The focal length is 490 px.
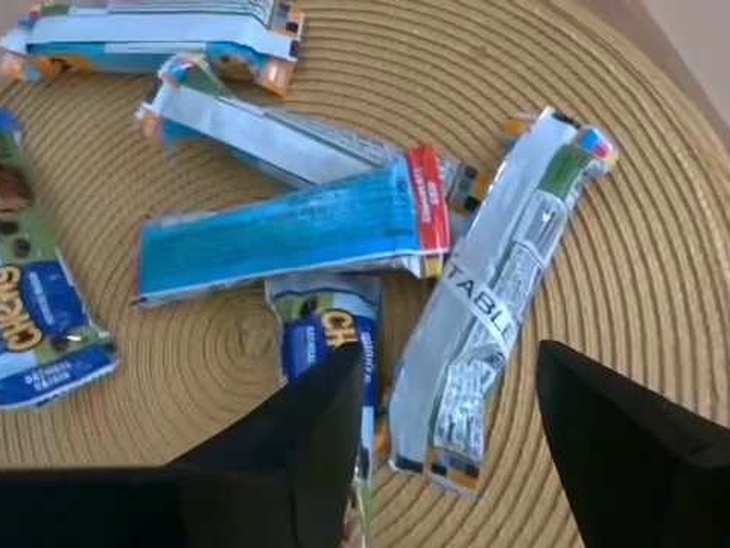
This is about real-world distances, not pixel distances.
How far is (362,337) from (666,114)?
0.14m

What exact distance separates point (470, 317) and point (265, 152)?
0.305 ft

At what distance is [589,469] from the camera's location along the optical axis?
0.253 feet

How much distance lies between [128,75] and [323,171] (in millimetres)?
120

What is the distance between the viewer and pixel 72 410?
20.1 cm

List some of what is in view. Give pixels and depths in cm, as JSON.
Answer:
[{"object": "mat", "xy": [700, 305], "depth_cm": 15.8}]

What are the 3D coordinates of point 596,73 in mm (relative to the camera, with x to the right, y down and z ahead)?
(90, -77, 183)

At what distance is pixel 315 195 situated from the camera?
0.17 metres

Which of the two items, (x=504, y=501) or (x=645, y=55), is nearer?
(x=504, y=501)

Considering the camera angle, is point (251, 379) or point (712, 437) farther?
point (251, 379)

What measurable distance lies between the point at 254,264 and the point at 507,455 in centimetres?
10.6

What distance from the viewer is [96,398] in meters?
0.20

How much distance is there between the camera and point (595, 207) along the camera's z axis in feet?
0.57

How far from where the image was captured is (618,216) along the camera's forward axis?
17.0 centimetres

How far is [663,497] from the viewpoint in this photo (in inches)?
2.28

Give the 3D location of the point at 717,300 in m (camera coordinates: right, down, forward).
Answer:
(0.119, 0.009, 0.157)

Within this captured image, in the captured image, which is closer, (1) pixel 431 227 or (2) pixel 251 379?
(1) pixel 431 227

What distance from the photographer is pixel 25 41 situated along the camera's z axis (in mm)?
224
